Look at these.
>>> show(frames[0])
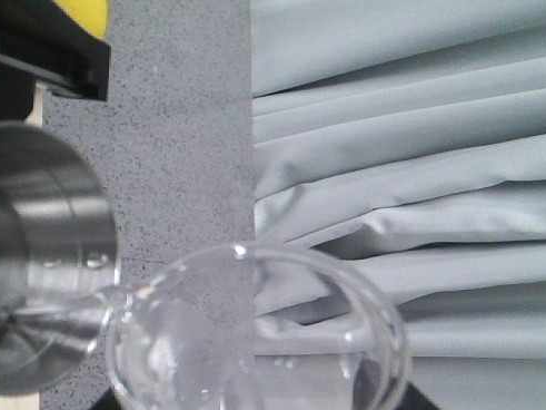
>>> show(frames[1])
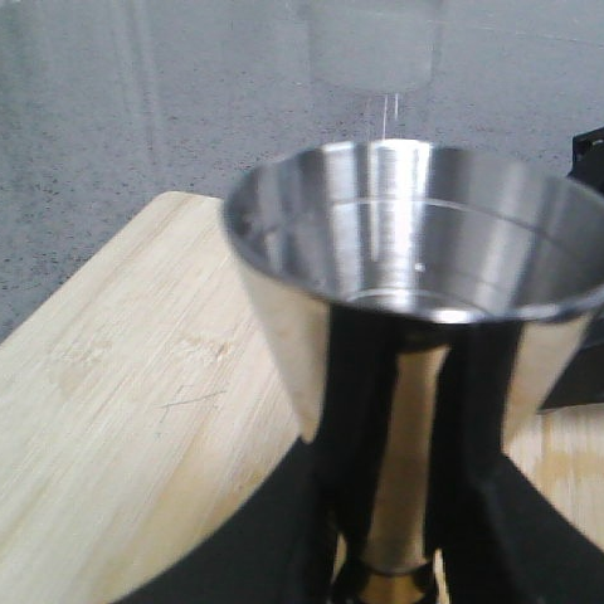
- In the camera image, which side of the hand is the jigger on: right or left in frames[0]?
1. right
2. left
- 2.
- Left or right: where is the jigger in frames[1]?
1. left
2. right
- 2.
